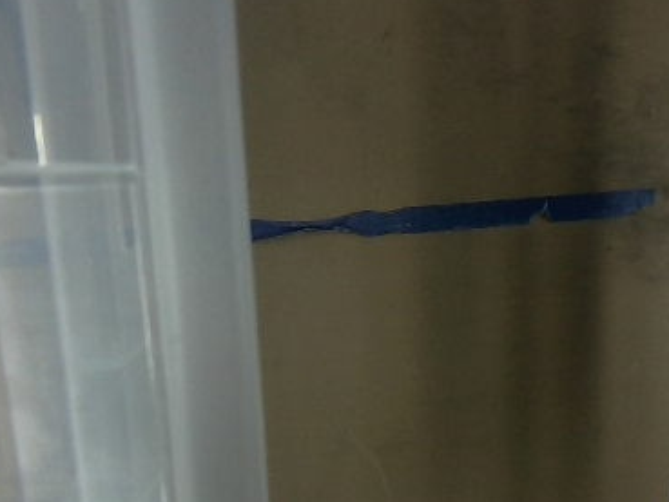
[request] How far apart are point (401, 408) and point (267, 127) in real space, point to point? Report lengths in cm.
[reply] Around 12.1 cm, point to point.
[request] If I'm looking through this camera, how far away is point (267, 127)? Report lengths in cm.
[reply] Close to 30.8 cm.
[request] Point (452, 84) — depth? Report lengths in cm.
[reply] About 30.7 cm from the camera.
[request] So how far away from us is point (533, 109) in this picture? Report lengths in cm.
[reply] Estimated at 30.9 cm.
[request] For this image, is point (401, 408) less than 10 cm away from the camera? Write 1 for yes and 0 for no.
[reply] 0
